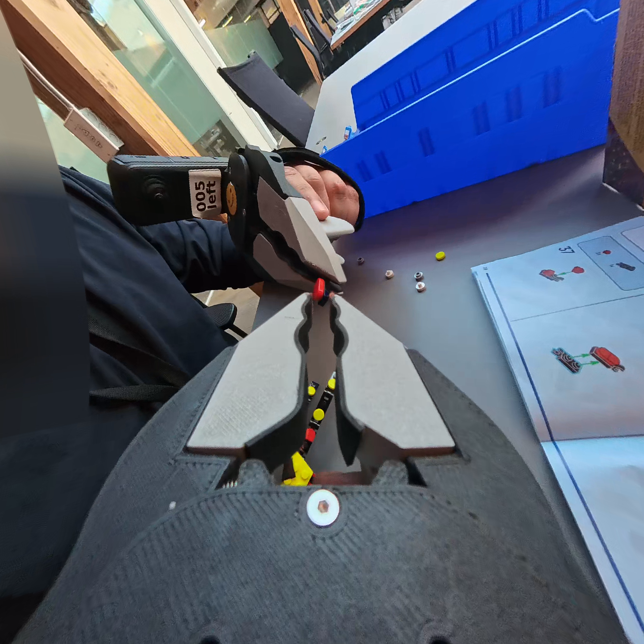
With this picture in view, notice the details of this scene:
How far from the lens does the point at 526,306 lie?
174mm

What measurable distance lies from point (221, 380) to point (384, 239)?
287 mm

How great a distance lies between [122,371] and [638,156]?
43.6 cm

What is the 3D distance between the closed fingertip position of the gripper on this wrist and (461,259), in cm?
16.1

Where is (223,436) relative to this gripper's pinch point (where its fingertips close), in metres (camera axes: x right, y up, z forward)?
(-0.024, -0.042, -0.087)

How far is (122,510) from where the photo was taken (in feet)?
0.172

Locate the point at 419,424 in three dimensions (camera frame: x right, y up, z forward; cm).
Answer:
(2.5, -2.6, 7.0)

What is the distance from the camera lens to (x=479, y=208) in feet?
0.874

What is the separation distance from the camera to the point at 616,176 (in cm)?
19.2

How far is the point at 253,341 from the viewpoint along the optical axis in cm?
9.9

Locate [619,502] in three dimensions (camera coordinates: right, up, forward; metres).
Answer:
(0.125, -0.076, 0.114)

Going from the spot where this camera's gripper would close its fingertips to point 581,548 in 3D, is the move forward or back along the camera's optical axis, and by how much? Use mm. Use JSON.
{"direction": "back", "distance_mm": 36}

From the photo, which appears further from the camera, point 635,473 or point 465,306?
point 465,306

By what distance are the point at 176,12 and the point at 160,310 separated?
574.3 cm

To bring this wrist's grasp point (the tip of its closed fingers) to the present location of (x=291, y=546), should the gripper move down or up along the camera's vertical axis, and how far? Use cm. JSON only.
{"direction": "down", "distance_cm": 5.1}

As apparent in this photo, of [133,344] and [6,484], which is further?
[133,344]

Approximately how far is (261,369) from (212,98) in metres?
5.256

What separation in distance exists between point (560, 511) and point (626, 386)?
0.067 m

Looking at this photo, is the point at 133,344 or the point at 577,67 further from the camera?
the point at 133,344

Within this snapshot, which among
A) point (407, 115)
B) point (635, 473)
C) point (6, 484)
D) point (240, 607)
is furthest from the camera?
point (407, 115)

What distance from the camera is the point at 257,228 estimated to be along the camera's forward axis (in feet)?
0.725

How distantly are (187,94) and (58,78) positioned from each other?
13.192ft

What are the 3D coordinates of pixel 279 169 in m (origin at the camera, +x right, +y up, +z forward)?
(-0.028, 0.101, 0.178)

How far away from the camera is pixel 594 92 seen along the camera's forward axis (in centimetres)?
20.1

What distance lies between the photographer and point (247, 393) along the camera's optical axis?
78 mm

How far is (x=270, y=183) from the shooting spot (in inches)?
7.08

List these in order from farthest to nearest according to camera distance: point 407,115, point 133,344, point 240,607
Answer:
point 133,344
point 407,115
point 240,607
